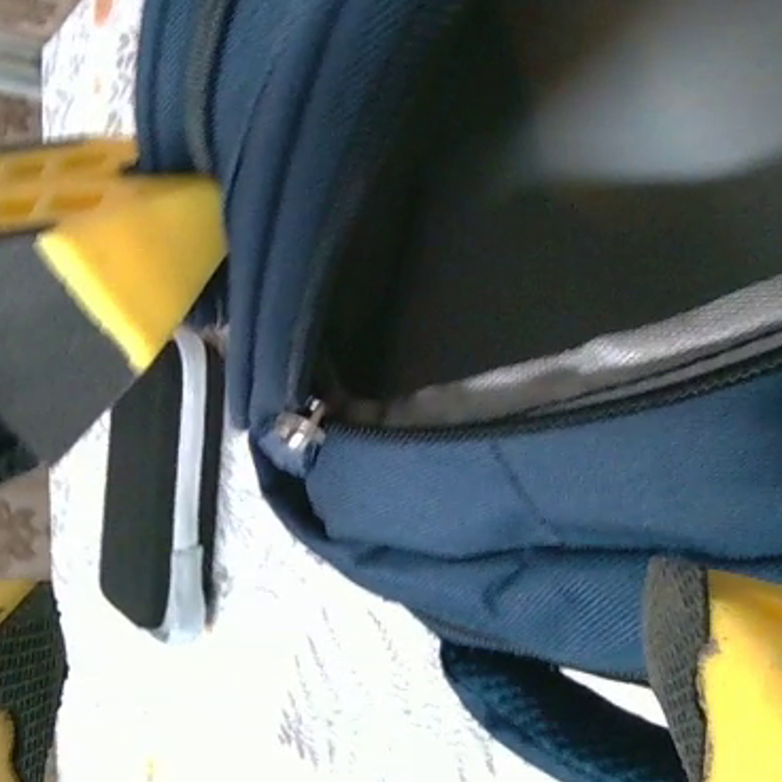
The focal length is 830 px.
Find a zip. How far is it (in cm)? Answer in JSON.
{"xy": [583, 413], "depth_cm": 12.7}
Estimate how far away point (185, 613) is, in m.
0.477
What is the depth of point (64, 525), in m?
0.684
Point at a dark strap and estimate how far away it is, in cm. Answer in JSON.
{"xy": [568, 732], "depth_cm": 19.9}
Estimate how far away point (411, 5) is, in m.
0.106
